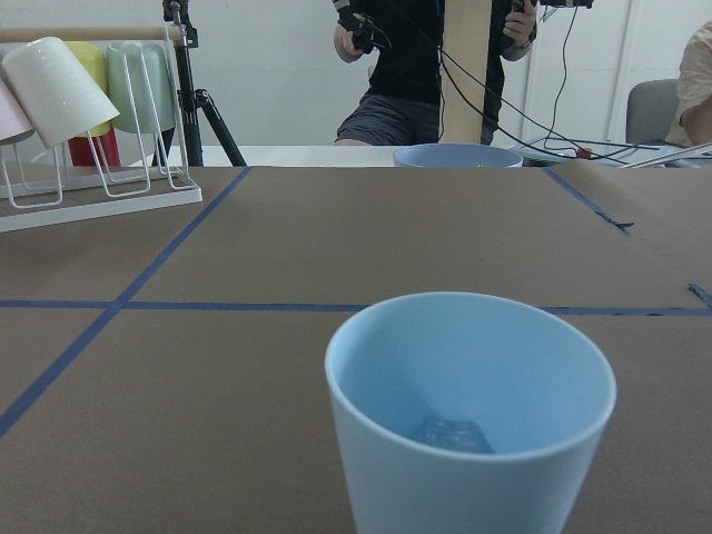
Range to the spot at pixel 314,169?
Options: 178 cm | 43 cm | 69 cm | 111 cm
69 cm
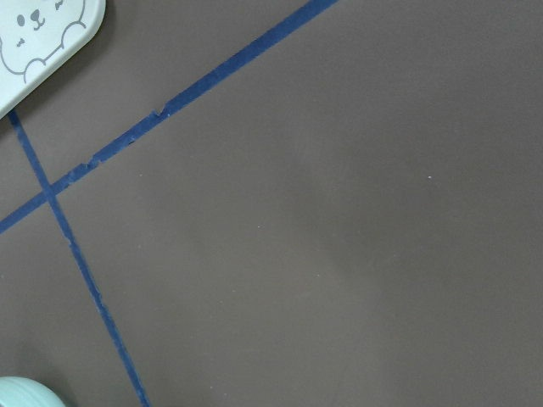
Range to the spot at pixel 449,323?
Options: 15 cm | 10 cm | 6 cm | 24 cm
24 cm
